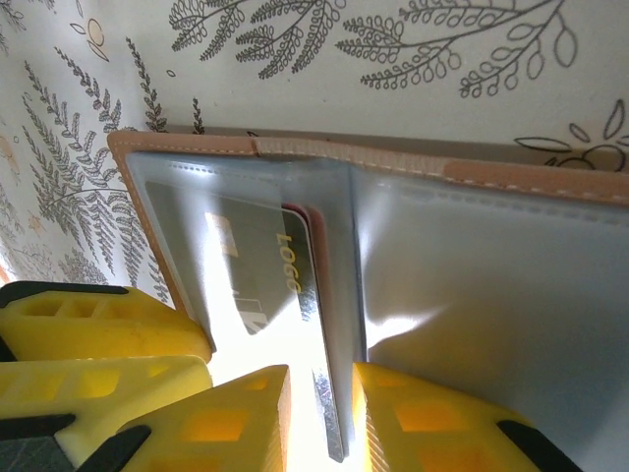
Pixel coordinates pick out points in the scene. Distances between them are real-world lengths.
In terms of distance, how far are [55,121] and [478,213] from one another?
0.537ft

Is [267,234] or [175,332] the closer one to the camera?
[267,234]

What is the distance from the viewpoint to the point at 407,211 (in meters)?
0.070

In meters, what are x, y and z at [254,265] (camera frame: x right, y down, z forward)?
(-0.016, 0.008, 0.098)

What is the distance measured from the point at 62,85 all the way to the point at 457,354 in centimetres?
15.5

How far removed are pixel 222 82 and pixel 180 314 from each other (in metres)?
0.083

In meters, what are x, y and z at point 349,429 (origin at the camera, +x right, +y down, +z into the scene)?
(0.009, 0.056, 0.111)

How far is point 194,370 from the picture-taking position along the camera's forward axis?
0.361ft

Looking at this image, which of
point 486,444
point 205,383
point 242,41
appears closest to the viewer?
point 486,444

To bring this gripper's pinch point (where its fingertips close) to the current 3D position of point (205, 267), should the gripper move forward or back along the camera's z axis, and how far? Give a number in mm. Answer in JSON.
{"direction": "forward", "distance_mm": 19}

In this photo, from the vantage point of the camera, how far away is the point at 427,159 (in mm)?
65

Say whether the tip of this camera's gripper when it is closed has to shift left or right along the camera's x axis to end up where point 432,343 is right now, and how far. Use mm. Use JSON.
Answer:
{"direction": "right", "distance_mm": 22}

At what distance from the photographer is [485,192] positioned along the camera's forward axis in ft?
0.197

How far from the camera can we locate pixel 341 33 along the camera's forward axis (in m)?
0.070

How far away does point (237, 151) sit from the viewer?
0.090 metres

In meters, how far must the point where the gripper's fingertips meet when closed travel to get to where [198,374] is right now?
0.040

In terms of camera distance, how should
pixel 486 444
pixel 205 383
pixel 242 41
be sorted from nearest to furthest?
pixel 486 444, pixel 242 41, pixel 205 383

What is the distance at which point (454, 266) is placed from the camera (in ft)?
0.222

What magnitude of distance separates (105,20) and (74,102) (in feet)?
0.138

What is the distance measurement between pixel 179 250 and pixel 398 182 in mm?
75

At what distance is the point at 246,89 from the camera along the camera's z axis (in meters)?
0.089

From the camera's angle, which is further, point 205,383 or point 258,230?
point 205,383

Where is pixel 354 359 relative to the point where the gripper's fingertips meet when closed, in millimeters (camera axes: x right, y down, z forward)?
(8, -5, 1)

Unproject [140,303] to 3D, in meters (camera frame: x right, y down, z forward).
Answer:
(-0.063, 0.024, 0.136)

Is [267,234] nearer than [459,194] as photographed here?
No

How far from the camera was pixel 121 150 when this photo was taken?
4.68 inches

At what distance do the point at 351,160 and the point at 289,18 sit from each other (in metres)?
0.031
